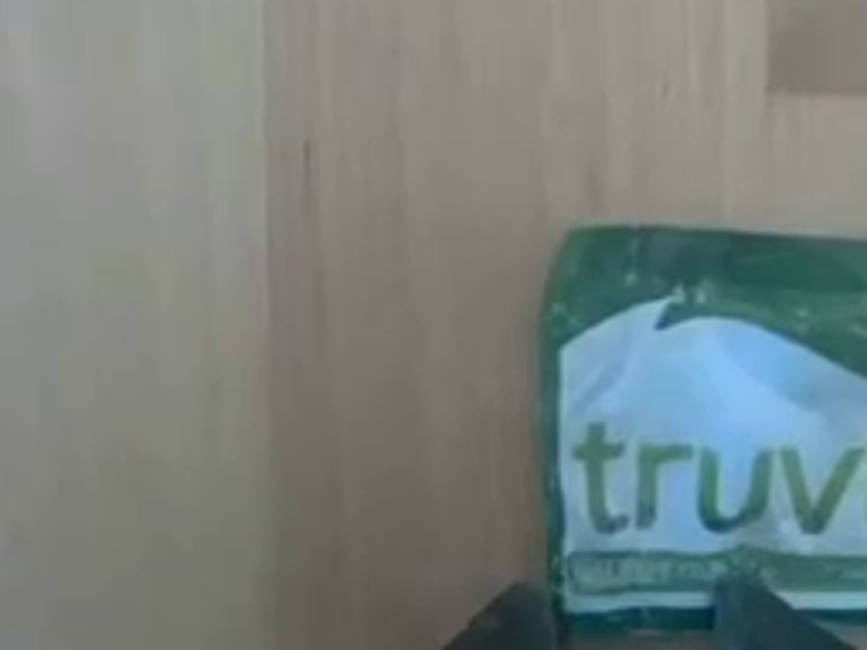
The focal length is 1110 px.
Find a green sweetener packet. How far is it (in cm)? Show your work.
Position in the image: (817, 389)
Edge pixels: (823, 609), (826, 238)
Apparent size = sqrt((826 - 823)^2 + (609 - 238)^2) = 371 px
True size: about 3.3 cm
Distance = focal length * true size / apparent size = 1110 * 3.3 / 371 = 9.9 cm
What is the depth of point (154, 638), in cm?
10.0
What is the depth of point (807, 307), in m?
0.095
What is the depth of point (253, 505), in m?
0.099
